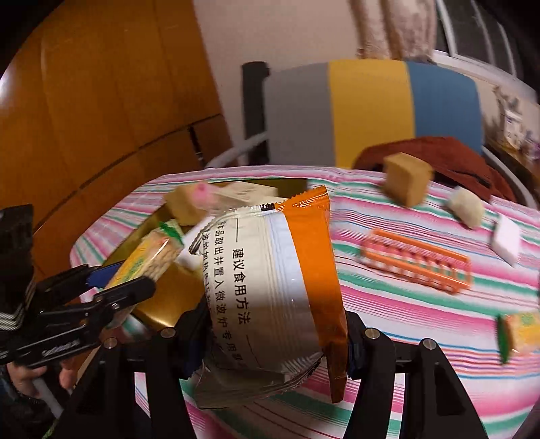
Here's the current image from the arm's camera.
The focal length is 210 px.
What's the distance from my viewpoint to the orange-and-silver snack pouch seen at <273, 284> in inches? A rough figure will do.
3 in

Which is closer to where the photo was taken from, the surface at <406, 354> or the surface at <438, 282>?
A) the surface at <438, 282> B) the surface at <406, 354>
B) the surface at <406, 354>

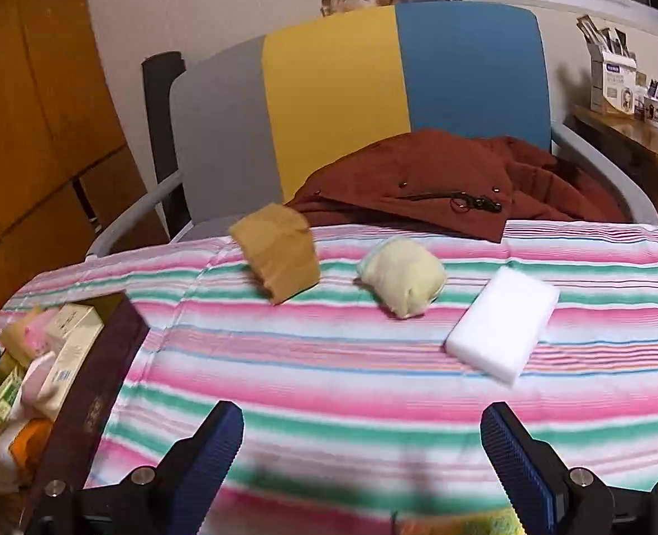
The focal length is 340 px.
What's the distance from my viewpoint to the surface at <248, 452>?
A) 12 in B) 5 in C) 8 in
C) 8 in

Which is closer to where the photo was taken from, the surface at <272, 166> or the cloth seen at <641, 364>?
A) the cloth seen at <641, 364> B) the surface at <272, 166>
A) the cloth seen at <641, 364>

